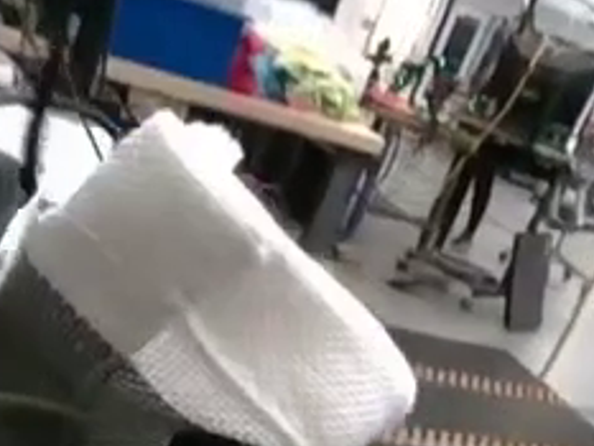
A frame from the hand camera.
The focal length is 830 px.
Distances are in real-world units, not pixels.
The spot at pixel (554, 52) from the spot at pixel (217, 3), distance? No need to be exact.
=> 2.9 m
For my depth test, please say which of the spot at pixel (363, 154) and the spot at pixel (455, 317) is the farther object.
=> the spot at pixel (455, 317)
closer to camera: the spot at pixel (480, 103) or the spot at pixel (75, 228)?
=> the spot at pixel (75, 228)
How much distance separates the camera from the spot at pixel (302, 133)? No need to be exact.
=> 2.6 m
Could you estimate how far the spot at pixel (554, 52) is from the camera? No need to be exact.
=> 4.9 m
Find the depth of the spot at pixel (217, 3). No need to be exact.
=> 2.4 m
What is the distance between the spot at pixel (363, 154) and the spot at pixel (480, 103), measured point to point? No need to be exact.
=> 2.6 m
